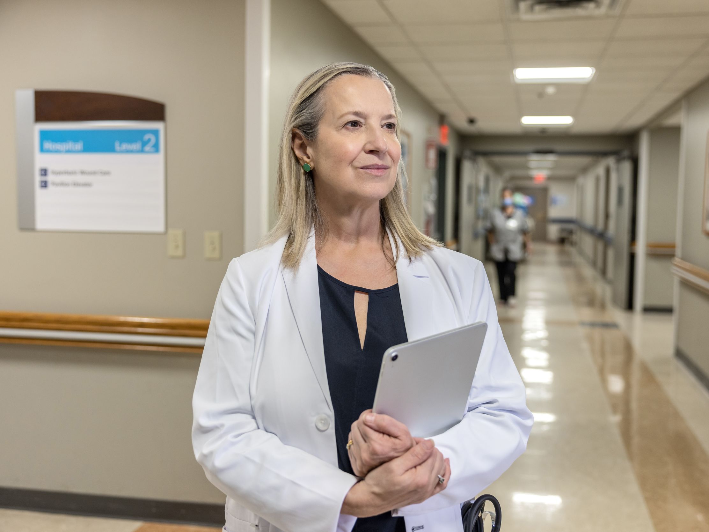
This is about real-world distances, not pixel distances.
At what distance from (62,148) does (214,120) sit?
0.76 metres

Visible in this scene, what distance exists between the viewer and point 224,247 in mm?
3070

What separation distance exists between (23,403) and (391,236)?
265cm

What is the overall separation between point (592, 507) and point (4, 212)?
3236mm

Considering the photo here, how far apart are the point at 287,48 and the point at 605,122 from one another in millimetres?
7067

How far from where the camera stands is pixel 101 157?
10.3 feet

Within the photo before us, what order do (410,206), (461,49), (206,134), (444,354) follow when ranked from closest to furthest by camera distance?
1. (444,354)
2. (206,134)
3. (461,49)
4. (410,206)

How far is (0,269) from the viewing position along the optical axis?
10.6ft

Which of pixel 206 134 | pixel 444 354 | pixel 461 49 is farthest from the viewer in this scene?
pixel 461 49

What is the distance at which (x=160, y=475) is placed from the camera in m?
3.17

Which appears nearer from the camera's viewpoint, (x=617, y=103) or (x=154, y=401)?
(x=154, y=401)

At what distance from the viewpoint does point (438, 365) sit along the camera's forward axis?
1.03m

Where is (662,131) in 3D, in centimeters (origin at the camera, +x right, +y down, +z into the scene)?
(426, -185, 902)

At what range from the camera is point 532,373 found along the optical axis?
5754mm

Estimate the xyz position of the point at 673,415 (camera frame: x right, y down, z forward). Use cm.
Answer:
(229, 107, 469)

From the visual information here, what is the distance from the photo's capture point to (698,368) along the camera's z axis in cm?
576

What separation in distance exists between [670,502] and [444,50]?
3.38 meters

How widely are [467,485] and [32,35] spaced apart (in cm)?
299

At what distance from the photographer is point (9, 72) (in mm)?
3143

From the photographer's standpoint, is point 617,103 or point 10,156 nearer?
point 10,156

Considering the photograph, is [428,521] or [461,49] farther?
[461,49]

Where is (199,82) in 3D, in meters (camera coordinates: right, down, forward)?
(-0.71, -0.84, 3.02)

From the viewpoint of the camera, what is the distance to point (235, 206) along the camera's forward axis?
3037 millimetres
